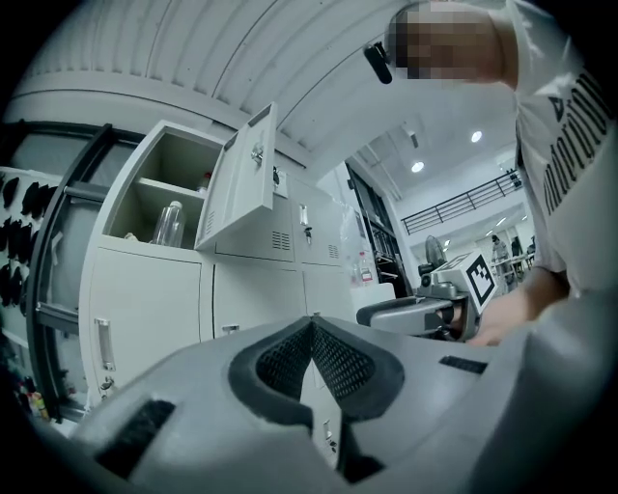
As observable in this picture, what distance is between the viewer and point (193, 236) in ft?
1.823

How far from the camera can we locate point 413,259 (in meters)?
4.948

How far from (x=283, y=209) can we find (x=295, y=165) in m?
1.271

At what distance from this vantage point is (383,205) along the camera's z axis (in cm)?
533.7

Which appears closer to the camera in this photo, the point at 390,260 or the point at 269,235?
the point at 269,235

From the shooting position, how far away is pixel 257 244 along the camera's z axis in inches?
16.98

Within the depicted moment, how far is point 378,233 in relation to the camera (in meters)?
3.643

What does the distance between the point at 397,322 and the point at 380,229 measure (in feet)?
13.858

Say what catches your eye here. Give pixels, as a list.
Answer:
- clear bottle (167, 224)

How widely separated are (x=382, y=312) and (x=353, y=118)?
1779 millimetres

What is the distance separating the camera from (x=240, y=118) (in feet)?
3.367

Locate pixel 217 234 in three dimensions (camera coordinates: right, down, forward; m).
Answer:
(-0.176, -0.022, 0.254)

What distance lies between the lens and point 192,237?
1.808 ft

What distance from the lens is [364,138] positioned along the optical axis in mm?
1222

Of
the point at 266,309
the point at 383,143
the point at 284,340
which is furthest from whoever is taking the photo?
the point at 383,143

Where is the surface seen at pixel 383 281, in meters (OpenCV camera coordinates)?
(1.093, 0.513, 1.970)

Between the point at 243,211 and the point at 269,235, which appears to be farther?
the point at 269,235

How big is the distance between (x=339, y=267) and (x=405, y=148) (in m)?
5.256
